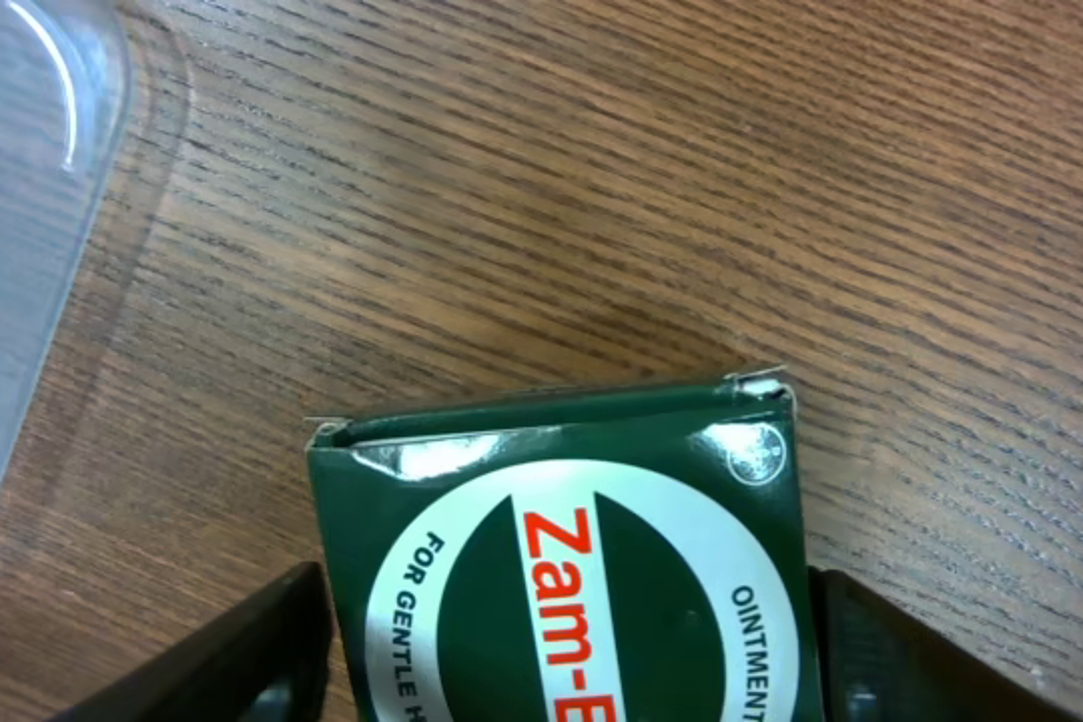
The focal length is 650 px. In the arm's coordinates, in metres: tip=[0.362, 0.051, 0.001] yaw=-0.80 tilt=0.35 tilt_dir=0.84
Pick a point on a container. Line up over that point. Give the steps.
Container: at (37, 51)
Spot straight below the gripper: (580, 597)
Gap right in the picture ~ -0.089 m
Gap up in the picture ~ 0.084 m
Picture right, in the arm's axes = (cos(yaw), sin(yaw)) = (cos(-0.80), sin(-0.80)) = (0.697, -0.717)
Picture up, in the arm's axes = (-sin(yaw), cos(yaw)) = (0.717, 0.697)
Move = gap right * picture right + gap up * picture up = -0.089 * (0.697, -0.717) + 0.084 * (0.717, 0.697) = (-0.002, 0.122) m
New position = tip + move = (0.362, 0.051) + (-0.002, 0.122) = (0.360, 0.173) m
Distance to move = sqrt((-0.002)**2 + 0.122**2) = 0.122 m
Lined up already (within 0.02 m)? 0.122 >= 0.02, so no
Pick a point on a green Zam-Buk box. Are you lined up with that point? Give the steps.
Green Zam-Buk box: at (562, 528)
Spot straight below the gripper: (580, 597)
Gap right in the picture ~ -0.002 m
Gap up in the picture ~ 0.016 m
Picture right, in the arm's axes = (cos(yaw), sin(yaw)) = (cos(-0.80), sin(-0.80)) = (0.697, -0.717)
Picture up, in the arm's axes = (-sin(yaw), cos(yaw)) = (0.717, 0.697)
Move = gap right * picture right + gap up * picture up = -0.002 * (0.697, -0.717) + 0.016 * (0.717, 0.697) = (0.010, 0.013) m
New position = tip + move = (0.362, 0.051) + (0.010, 0.013) = (0.372, 0.064) m
Distance to move = sqrt(0.010**2 + 0.013**2) = 0.016 m
Lined up (within 0.02 m)? 0.016 < 0.02, so yes
